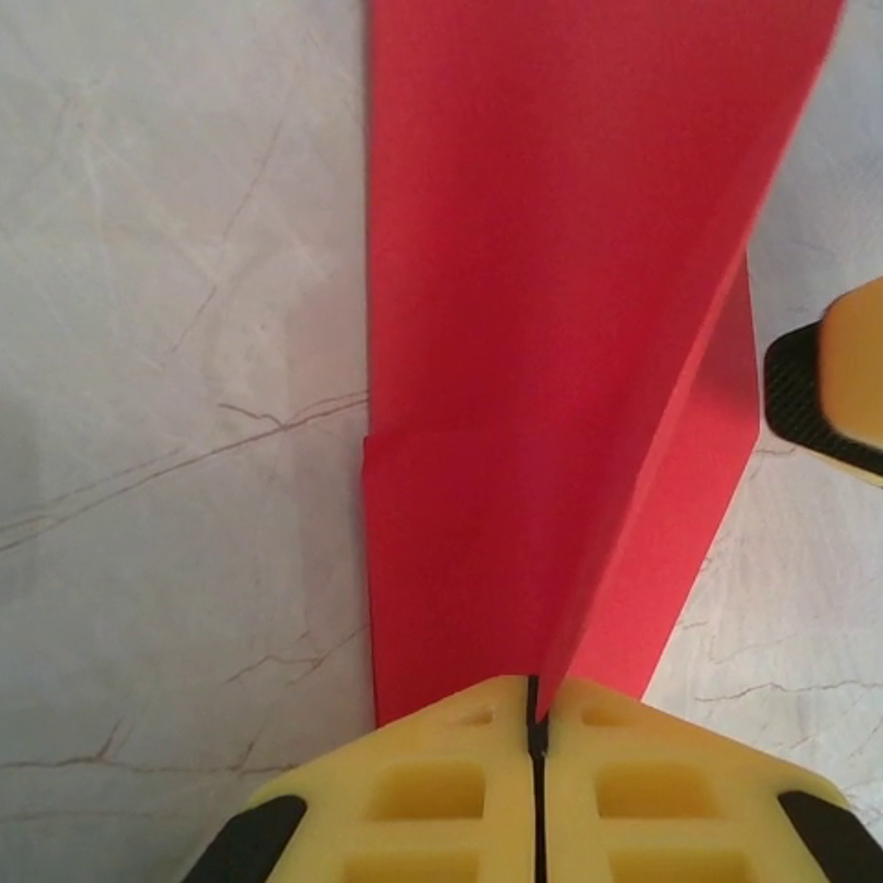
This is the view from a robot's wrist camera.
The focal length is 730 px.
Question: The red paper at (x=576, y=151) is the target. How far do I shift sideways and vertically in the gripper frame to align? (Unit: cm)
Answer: right: 0.6 / up: 6.4

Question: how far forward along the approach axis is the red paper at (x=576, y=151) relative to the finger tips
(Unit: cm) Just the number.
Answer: 5.3

